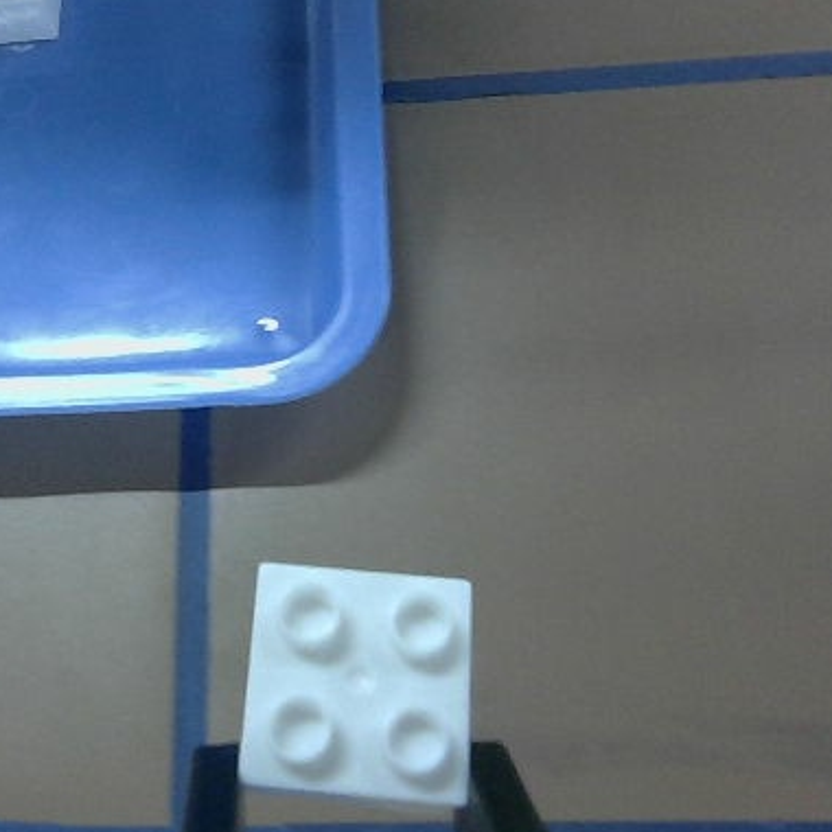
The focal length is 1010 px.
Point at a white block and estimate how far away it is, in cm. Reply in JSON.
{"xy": [360, 653], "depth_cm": 14.4}
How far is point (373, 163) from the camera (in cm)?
30.9
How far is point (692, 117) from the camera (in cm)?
33.7
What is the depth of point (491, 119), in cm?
34.7
